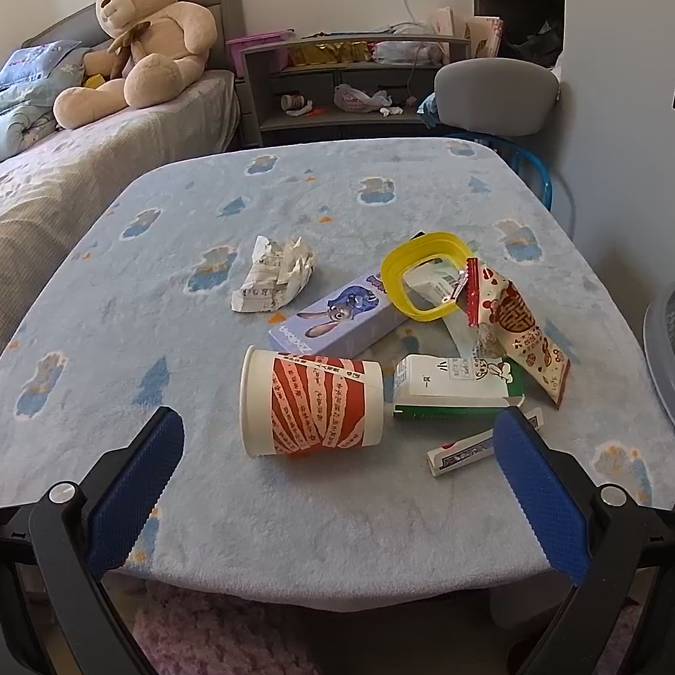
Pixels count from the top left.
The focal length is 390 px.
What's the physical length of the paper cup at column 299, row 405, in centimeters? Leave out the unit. 8.0
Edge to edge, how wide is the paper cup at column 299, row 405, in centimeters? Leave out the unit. 5.7
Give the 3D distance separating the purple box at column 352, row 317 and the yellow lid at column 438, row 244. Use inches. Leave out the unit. 3.7
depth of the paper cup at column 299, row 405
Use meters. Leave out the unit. 0.207
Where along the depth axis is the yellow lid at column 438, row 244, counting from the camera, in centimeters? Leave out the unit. 30.3
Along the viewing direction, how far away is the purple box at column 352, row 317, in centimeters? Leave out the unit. 28.9
